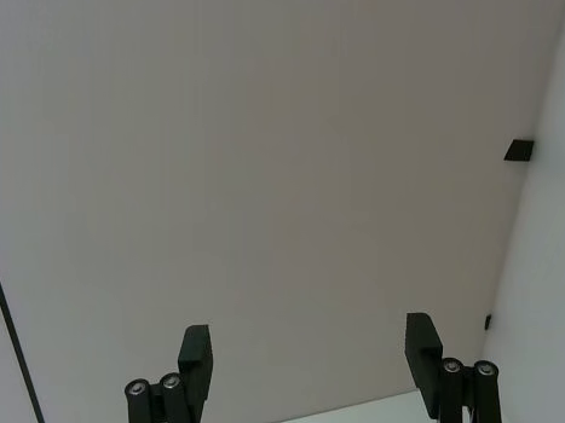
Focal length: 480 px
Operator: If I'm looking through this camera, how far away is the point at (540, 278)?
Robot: 0.387 m
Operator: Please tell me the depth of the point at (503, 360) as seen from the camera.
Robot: 0.451 m
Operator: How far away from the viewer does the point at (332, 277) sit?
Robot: 0.379 m
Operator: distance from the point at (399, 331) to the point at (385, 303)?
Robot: 0.040 m
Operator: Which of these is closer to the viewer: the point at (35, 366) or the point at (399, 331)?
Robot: The point at (35, 366)
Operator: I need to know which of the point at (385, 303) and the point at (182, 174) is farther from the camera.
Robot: The point at (385, 303)
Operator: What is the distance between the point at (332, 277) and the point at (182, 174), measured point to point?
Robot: 0.146 m
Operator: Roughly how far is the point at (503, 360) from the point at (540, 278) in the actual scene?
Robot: 0.108 m
